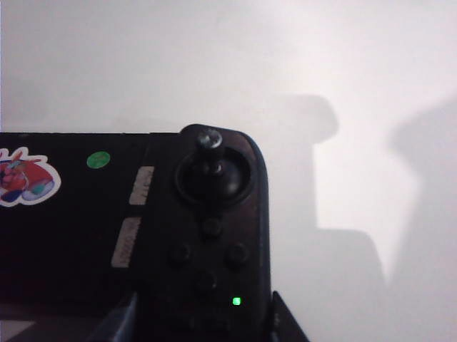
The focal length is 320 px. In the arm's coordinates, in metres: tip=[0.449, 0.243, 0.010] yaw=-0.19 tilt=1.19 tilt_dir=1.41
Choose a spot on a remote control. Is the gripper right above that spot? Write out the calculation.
Remote control: pixel (156, 215)
Where the gripper would land: (202, 296)
Error right in the image ≈ -0.018 m
Error up in the image ≈ 0.027 m
Image right, in the arm's axes = (cos(yaw), sin(yaw)) = (cos(-0.19), sin(-0.19)) = (0.982, -0.189)
Image up, in the arm's axes = (-sin(yaw), cos(yaw)) = (0.189, 0.982)
Move = error right · image right + error up · image up = -0.018 · (0.982, -0.189) + 0.027 · (0.189, 0.982) = (-0.013, 0.030) m
Goal = tip + move = (0.449, 0.243) + (-0.013, 0.030) = (0.436, 0.273) m
Distance to move = √((-0.013)² + 0.030²) = 0.033 m
Lined up (within 0.02 m)? 0.033 ≥ 0.02, so no
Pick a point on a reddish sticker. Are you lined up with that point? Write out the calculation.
Reddish sticker: pixel (29, 181)
Where the gripper would land: (202, 296)
Error right in the image ≈ -0.079 m
Error up in the image ≈ 0.050 m
Image right, in the arm's axes = (cos(yaw), sin(yaw)) = (cos(-0.19), sin(-0.19)) = (0.982, -0.189)
Image up, in the arm's axes = (-sin(yaw), cos(yaw)) = (0.189, 0.982)
Move = error right · image right + error up · image up = -0.079 · (0.982, -0.189) + 0.050 · (0.189, 0.982) = (-0.068, 0.064) m
Goal = tip + move = (0.449, 0.243) + (-0.068, 0.064) = (0.381, 0.307) m
Distance to move = √((-0.068)² + 0.064²) = 0.093 m
Lined up (within 0.02 m)? 0.093 ≥ 0.02, so no
